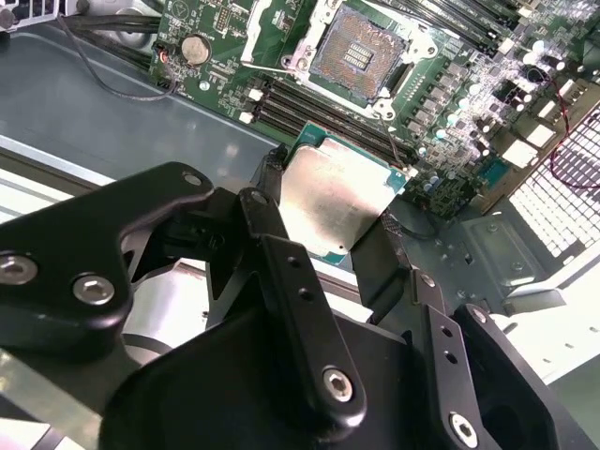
How far does the camera sit from point (156, 104)?
a. 52 in b. 24 in c. 11 in
c
Okay, point (227, 261) versus point (572, 131): which one's closer to the camera?
a. point (572, 131) b. point (227, 261)
b
Point (136, 43) vs point (409, 335): how much deeper into the scene is the first?
a. 13 in b. 8 in c. 20 in
b
How far is point (201, 258) away from point (136, 43)?
a. 10 in b. 16 in c. 39 in d. 25 in
a
Nearer to camera: point (184, 371), or point (201, 258)?
a. point (201, 258) b. point (184, 371)
b
